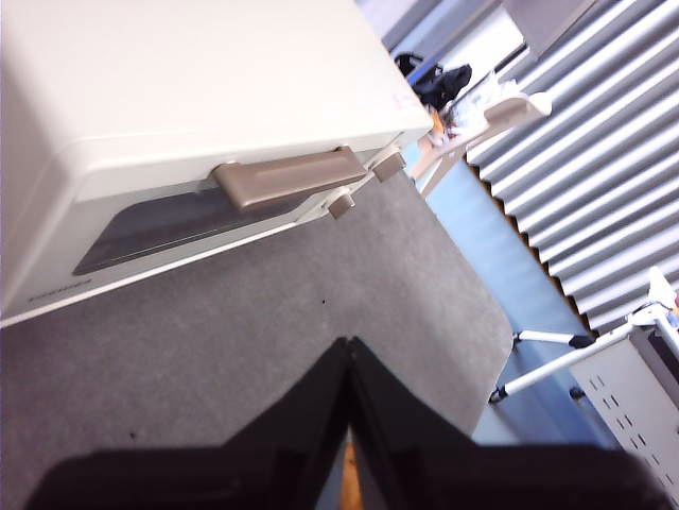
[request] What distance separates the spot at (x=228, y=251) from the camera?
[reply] 48.5 cm.
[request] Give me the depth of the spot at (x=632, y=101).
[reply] 265.9 cm.
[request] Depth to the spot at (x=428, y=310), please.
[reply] 68.2 cm.
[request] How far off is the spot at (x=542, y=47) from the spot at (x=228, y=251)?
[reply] 87.4 cm.
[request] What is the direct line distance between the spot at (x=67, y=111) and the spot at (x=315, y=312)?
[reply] 36.1 cm.
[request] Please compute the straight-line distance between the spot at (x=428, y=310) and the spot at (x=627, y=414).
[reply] 150.8 cm.
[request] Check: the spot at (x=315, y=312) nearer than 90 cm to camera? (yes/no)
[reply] Yes.
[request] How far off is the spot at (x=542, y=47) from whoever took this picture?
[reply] 102.4 cm.
